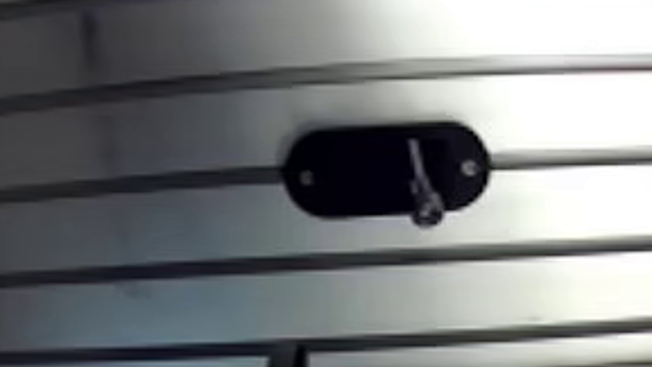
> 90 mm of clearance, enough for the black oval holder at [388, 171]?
yes
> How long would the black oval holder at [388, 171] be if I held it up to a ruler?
106 mm
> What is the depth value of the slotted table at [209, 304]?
475 mm
